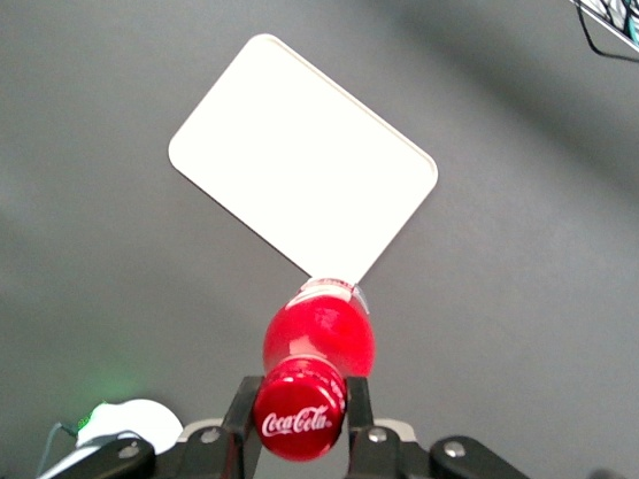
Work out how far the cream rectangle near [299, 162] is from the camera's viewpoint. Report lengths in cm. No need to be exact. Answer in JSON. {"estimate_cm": 70}
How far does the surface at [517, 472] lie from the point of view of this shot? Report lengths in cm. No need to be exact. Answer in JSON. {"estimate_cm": 9}
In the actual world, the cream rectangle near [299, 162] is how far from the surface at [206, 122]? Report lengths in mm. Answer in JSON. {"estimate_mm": 162}
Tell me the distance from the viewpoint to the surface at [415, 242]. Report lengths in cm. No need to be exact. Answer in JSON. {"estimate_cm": 70}
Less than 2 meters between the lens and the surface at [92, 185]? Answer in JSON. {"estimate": true}
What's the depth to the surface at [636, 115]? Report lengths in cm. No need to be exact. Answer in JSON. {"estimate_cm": 68}
